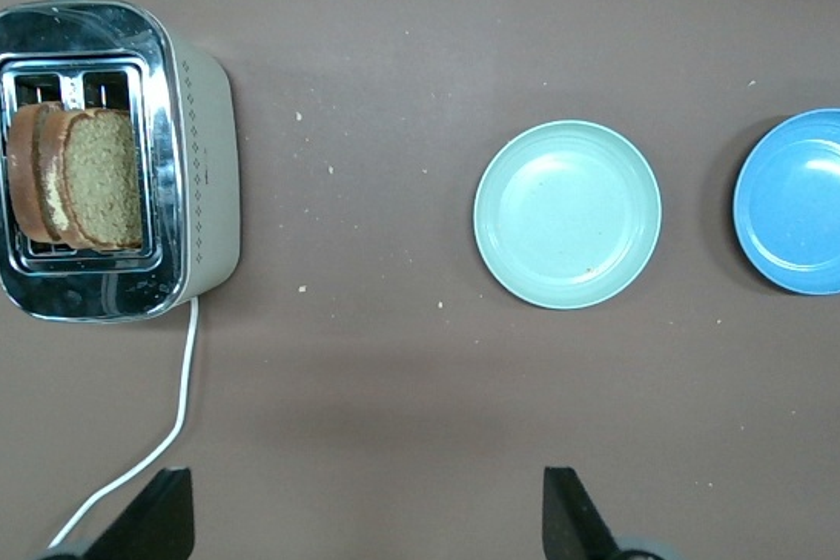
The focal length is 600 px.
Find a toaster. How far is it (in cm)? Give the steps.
Location: (76, 49)
Edge pixels: (94, 1), (126, 320)
Apparent span = sqrt((126 - 94)**2 + (320 - 1)**2) = 321 px
Actual span ~ 24.6 cm
Distance = focal length * actual span / apparent span = 600 * 24.6 / 321 = 46.0 cm
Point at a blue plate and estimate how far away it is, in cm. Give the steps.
Location: (813, 198)
Edge pixels: (813, 111), (813, 293)
Apparent span = 293 - 111 = 182 px
Actual span ~ 19.5 cm
Distance = focal length * actual span / apparent span = 600 * 19.5 / 182 = 64.3 cm
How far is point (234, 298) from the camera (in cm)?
65.3
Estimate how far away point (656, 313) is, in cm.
66.1
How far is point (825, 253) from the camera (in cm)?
64.4
